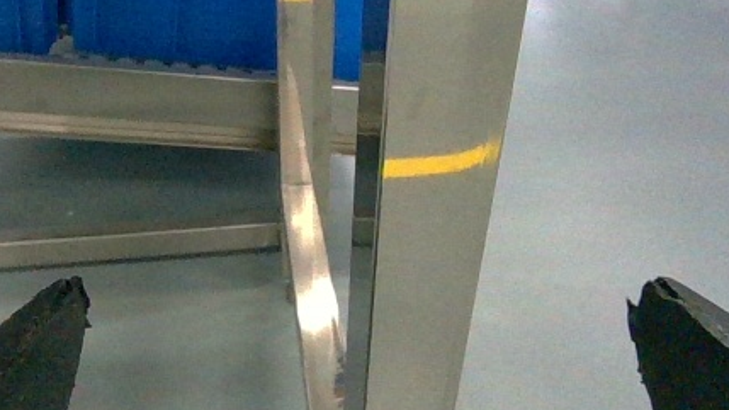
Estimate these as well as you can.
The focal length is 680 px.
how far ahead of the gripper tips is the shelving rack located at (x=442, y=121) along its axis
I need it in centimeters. 10.2 centimeters.
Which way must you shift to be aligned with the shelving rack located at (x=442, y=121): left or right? Right.
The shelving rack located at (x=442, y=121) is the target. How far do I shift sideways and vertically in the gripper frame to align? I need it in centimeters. Right: 3.4 centimeters, then down: 2.5 centimeters.
